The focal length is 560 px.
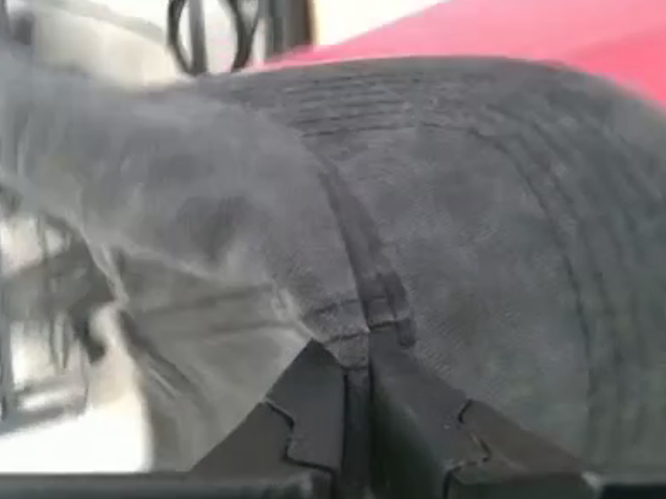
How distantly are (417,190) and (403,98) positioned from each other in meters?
0.027

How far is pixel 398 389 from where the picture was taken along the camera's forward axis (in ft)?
0.261

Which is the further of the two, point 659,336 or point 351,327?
point 659,336

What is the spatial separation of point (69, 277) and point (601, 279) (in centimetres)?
154.5

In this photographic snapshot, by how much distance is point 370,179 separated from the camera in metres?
0.118

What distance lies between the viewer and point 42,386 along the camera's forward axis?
2.351 meters

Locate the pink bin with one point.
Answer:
(630, 4)

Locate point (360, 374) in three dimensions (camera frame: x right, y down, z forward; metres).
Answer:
(0.004, 0.021, 0.093)

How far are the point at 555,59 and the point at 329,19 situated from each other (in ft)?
0.382

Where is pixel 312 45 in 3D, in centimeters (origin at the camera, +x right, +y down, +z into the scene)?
(-1.1, -10.6, 28.8)

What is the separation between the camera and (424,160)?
0.124 m

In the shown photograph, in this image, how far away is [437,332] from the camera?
11.1 cm

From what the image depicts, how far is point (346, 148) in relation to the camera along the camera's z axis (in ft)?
0.400

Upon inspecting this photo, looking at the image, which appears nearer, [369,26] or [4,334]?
[369,26]

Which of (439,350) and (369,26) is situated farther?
(369,26)

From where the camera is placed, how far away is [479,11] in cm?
23.3

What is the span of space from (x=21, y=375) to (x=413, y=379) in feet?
8.835

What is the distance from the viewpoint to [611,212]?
0.134 m
